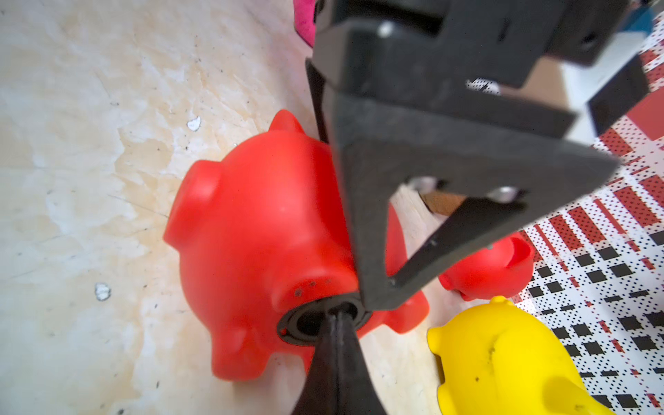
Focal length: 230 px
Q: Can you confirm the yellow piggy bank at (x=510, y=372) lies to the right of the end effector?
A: yes
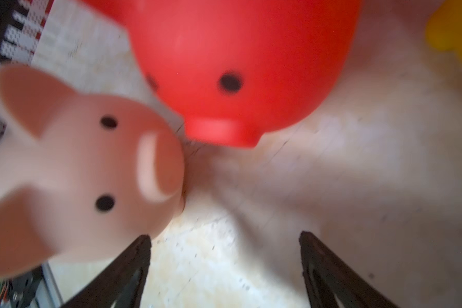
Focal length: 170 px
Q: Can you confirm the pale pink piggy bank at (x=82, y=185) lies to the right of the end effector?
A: no
